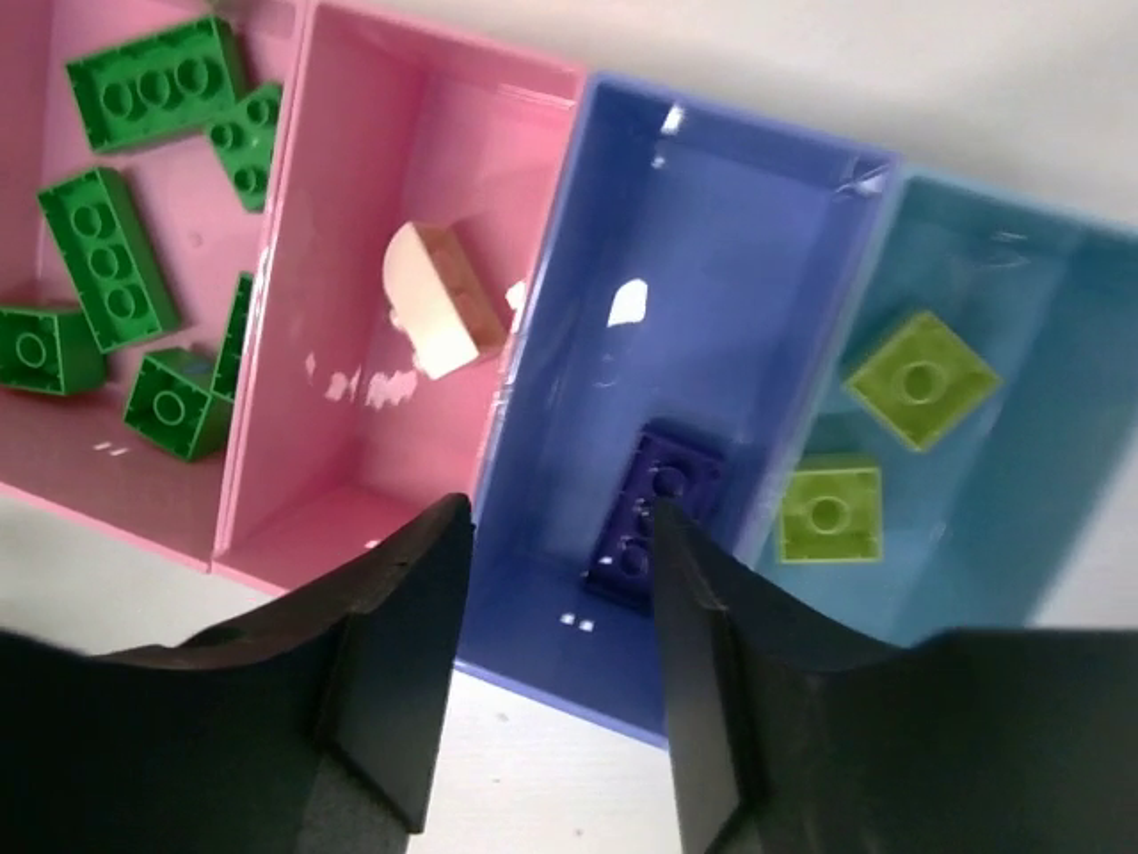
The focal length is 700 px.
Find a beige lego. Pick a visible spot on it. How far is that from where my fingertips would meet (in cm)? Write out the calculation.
Where the fingertips would meet: pixel (557, 511), depth ≈ 14.9 cm
Beige lego: pixel (440, 306), depth ≈ 22.0 cm
Ahead = object depth - fingertip depth = 22.0 - 14.9 = 7.1 cm
Right of the fingertips ≈ -4.0 cm
Down from the fingertips ≈ -5.5 cm
Distance = sqrt(ahead^2 + right^2 + down^2) = sqrt(7.1^2 + (-4.0)^2 + (-5.5)^2) = 9.8 cm
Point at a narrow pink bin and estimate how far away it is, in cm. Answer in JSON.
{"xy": [420, 123], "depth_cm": 24.0}
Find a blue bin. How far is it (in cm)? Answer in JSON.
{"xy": [713, 226], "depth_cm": 23.1}
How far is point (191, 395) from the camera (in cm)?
26.3
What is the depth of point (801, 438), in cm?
17.4
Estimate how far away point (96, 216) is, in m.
0.257
